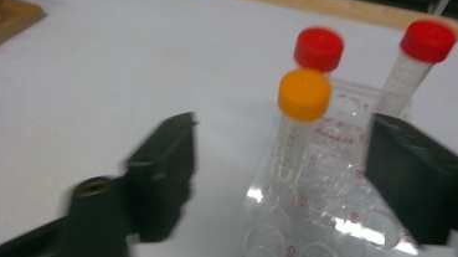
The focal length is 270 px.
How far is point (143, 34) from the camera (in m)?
0.328
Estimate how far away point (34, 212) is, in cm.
19.0
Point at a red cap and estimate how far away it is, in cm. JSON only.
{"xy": [319, 47], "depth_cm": 11.3}
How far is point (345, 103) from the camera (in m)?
0.261
